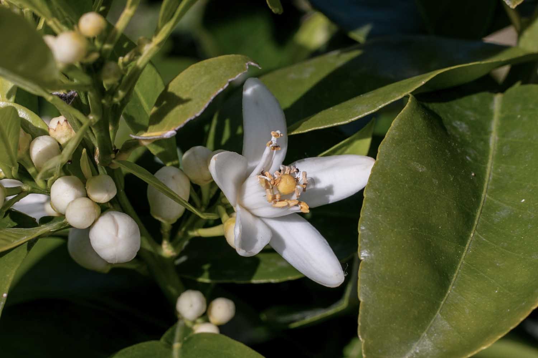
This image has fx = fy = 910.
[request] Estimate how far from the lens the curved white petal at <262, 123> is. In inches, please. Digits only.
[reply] 7.0
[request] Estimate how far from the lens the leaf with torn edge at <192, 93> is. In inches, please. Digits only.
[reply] 6.2
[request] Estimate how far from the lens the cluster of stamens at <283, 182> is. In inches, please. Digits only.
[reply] 6.8
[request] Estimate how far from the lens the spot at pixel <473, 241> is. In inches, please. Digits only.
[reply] 6.7
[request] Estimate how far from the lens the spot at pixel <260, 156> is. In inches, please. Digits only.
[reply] 7.1
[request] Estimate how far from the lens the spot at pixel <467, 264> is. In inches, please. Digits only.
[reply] 6.6
